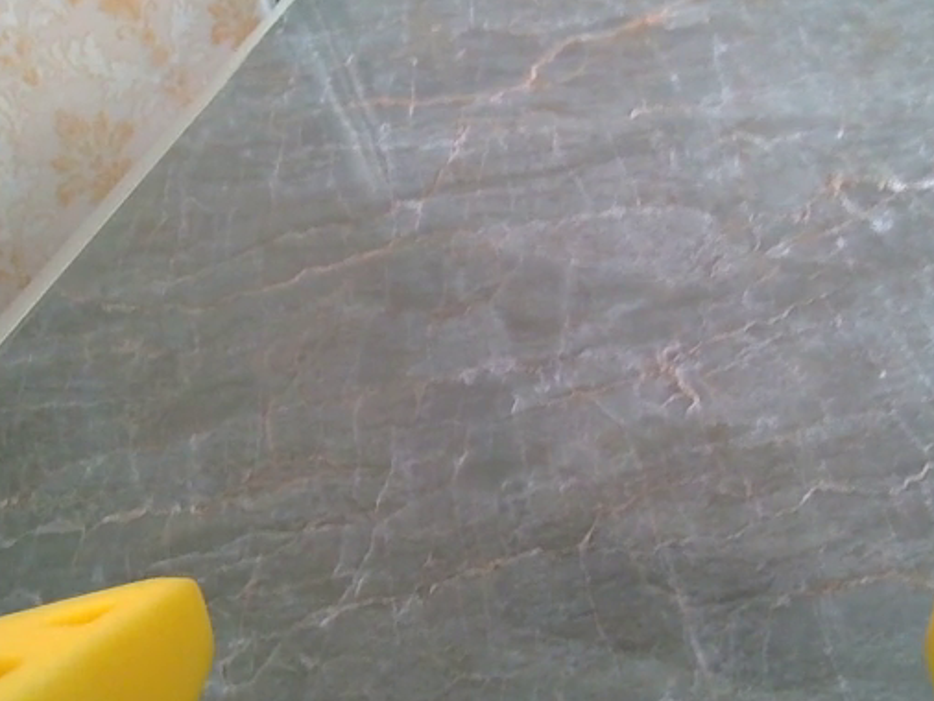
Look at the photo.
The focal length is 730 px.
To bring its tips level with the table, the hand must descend 71 mm.
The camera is 165 mm above the table.
